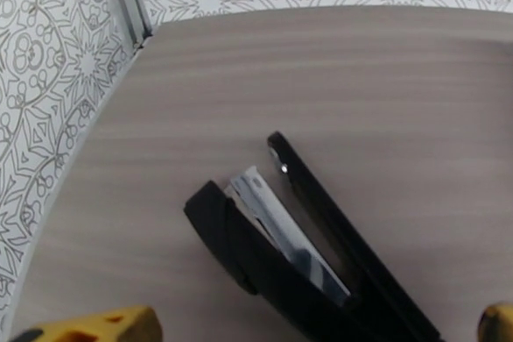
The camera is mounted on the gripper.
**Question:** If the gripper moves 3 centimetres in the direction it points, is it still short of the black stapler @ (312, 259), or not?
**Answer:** yes

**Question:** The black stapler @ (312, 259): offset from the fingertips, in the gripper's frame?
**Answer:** 0.2 centimetres to the left, 3.4 centimetres down, 6.7 centimetres forward

